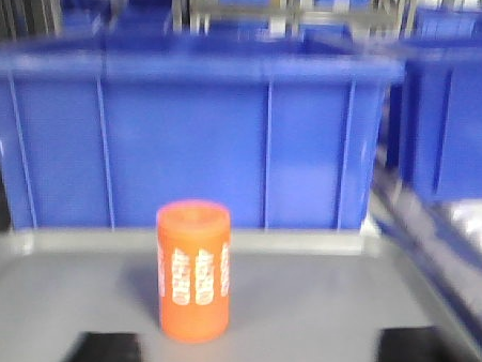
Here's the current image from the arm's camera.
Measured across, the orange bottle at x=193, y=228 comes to 4.5 centimetres.
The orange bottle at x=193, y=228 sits 31.9 centimetres from the camera.
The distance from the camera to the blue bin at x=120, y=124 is 45.0 centimetres.
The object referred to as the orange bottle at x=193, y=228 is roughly 9.3 centimetres long.
